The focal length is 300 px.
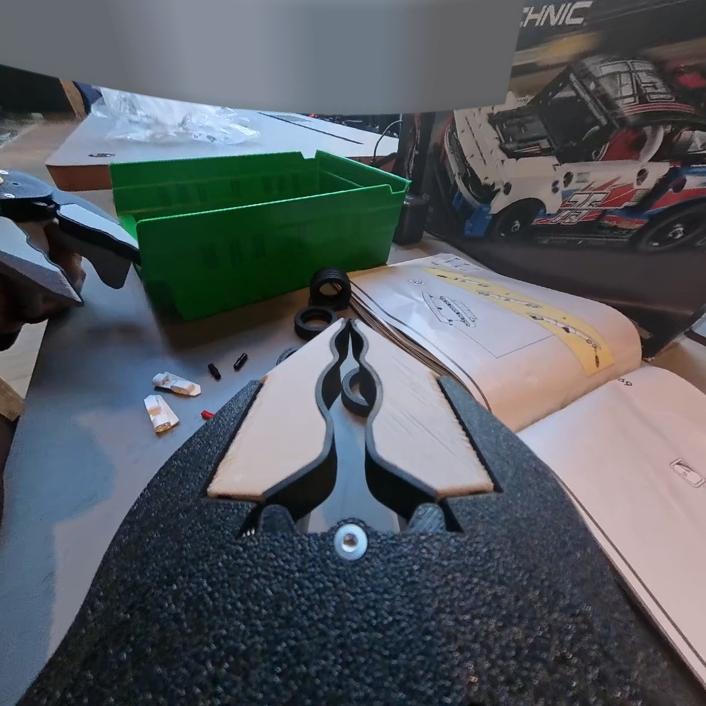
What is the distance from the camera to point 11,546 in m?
0.154

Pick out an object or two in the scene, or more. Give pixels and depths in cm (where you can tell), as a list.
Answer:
- black tyres (315, 323)
- open manual (496, 324): 25.5 cm

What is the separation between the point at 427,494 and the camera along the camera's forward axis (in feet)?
0.210

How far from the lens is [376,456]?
0.235ft

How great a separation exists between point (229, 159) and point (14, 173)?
0.219 meters

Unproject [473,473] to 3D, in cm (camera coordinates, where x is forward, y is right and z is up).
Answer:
(6.8, 2.8, -2.8)

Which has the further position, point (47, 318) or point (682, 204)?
point (47, 318)

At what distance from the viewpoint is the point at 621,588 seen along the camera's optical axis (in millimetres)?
153

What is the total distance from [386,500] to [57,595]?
18.1 cm

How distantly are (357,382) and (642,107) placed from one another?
0.323 m

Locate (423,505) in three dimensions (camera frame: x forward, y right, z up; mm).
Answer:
(65, 15, -33)

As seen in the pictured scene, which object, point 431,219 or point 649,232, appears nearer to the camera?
point 649,232

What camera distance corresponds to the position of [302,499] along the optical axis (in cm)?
6.8

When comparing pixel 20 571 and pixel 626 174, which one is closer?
pixel 20 571

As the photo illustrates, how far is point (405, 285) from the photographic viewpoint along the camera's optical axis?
325mm

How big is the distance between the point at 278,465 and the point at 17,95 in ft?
21.579

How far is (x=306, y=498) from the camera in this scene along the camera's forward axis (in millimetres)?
69

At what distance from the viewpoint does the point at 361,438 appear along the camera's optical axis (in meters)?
0.211
